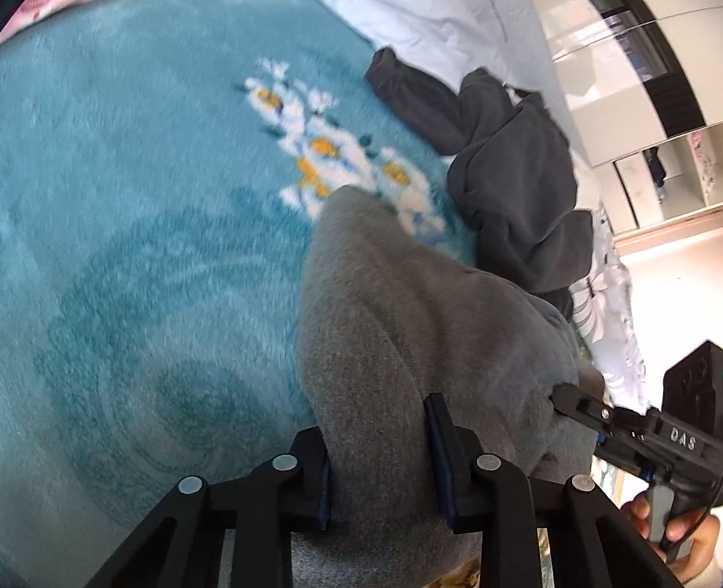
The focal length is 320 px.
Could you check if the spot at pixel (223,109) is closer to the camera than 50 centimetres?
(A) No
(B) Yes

B

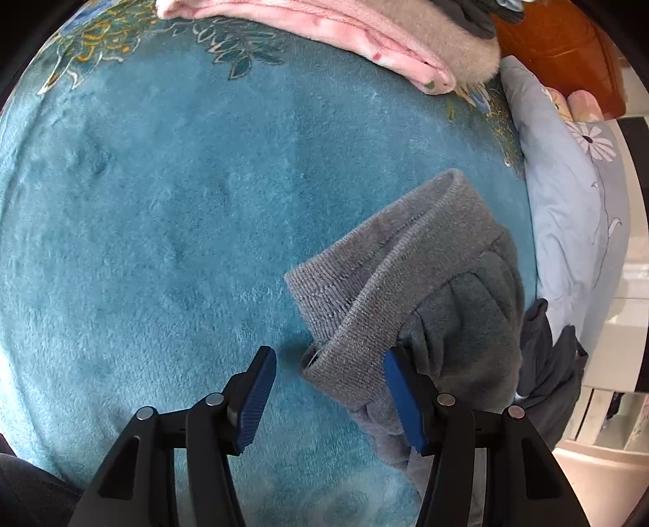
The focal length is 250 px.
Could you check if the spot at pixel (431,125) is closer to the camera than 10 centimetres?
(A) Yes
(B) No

B

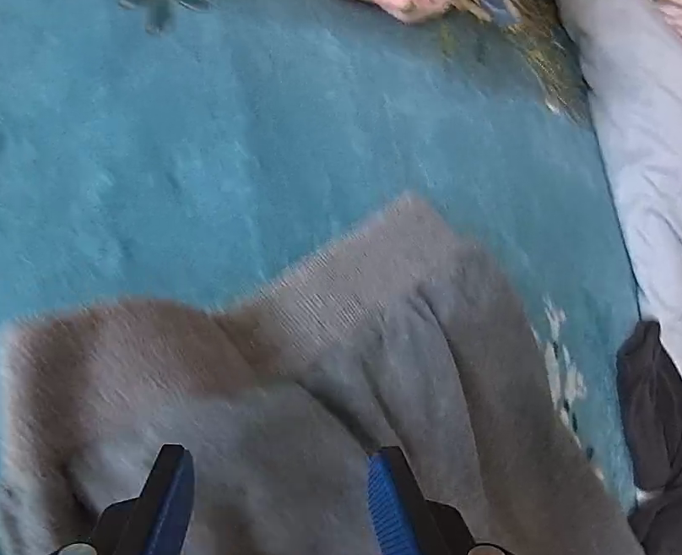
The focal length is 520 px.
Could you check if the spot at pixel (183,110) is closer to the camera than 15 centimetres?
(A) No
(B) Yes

A

